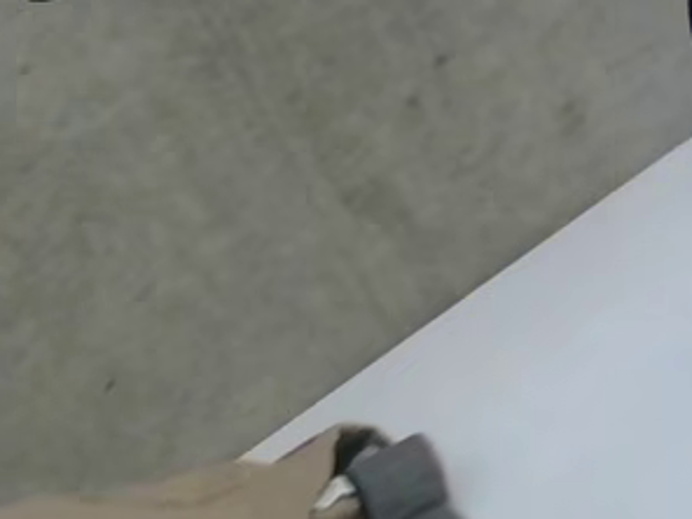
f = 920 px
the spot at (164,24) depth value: 652 millimeters
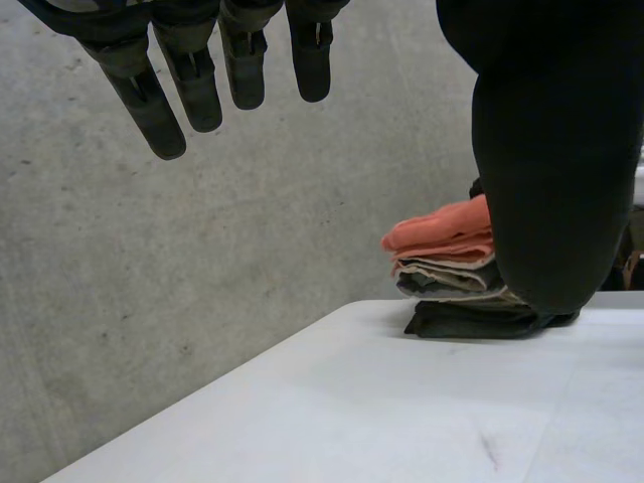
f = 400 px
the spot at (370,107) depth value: 1158 millimeters
